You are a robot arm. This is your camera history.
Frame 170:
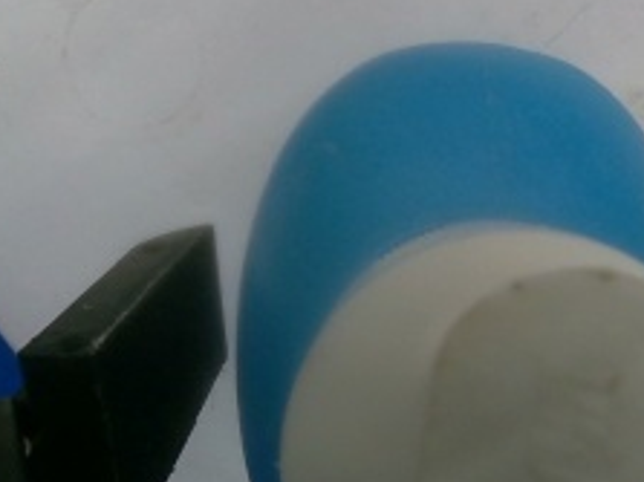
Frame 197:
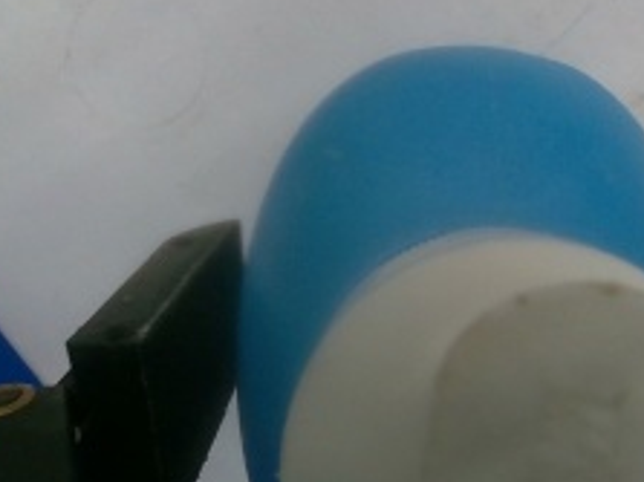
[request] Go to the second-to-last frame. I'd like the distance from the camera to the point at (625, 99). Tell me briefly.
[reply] It's roughly 0.213 metres from the lens.
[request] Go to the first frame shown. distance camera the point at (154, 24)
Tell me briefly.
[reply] About 0.228 metres.
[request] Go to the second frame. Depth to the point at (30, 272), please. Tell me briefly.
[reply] About 0.242 metres from the camera.
